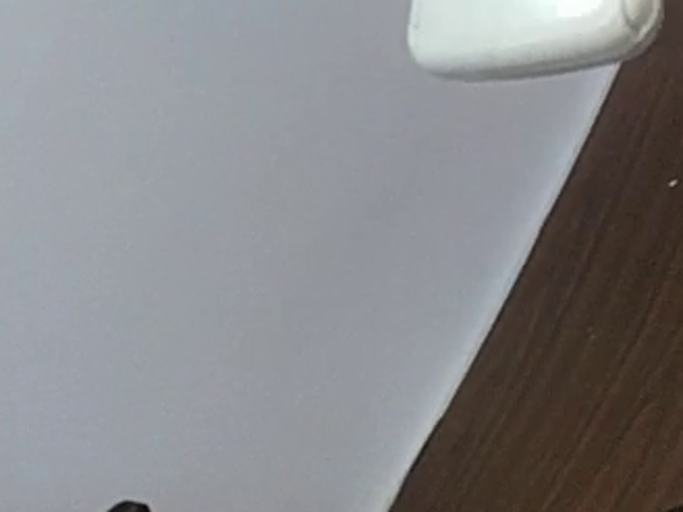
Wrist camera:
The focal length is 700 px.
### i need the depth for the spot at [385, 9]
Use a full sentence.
Looking through the camera, the spot at [385, 9] is about 25.7 inches away.

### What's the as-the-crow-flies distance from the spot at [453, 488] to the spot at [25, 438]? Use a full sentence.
Measured point to point, the spot at [453, 488] and the spot at [25, 438] are 15.3 inches apart.

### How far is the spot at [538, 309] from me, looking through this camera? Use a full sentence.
Measured from the camera, the spot at [538, 309] is 23.8 inches away.

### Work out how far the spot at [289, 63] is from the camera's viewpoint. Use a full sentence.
The spot at [289, 63] lies at roughly 24.9 inches from the camera.

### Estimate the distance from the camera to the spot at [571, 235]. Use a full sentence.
In this image, the depth of the spot at [571, 235] is roughly 24.2 inches.

